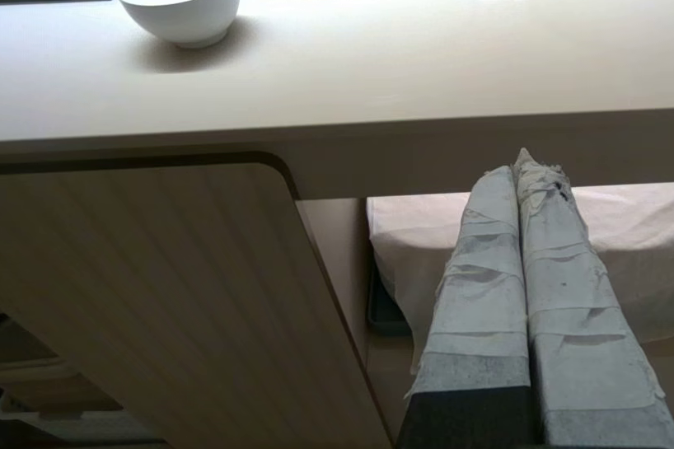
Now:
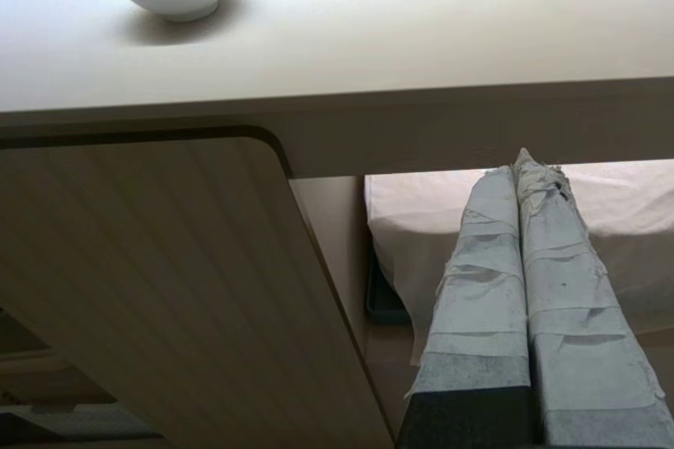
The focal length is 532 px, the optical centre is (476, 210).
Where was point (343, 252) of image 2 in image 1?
[346, 266]
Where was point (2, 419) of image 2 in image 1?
[9, 426]
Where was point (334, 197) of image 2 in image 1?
[338, 214]
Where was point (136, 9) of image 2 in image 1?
[148, 36]
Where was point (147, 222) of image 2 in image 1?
[158, 241]
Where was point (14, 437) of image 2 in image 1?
[19, 442]
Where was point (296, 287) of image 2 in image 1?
[301, 301]
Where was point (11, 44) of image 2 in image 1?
[29, 70]
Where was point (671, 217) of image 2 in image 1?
[665, 232]
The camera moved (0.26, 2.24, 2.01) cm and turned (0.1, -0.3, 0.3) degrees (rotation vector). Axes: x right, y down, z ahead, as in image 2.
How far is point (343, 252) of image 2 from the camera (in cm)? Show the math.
In image 1: (346, 266)
Lens distortion: small
With the camera's turn undone = (346, 266) rotated by (-0.1, 0.3, -0.3) degrees = (349, 268)
Shift in y = 268 - 252 = 16 px
Pixels from centre = 268 - 210 = 58 px
Depth = (focal length × move down - pixels from centre × move ahead) / shift = (532 × 2.24 - 58 × 2.01) / 16 = (1191.68 - 116.58) / 16 = 1075.1 / 16 = 67.2 cm
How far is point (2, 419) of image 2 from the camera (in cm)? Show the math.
In image 1: (9, 426)
Lens distortion: too large to triangulate
Depth ≈ 101.3 cm
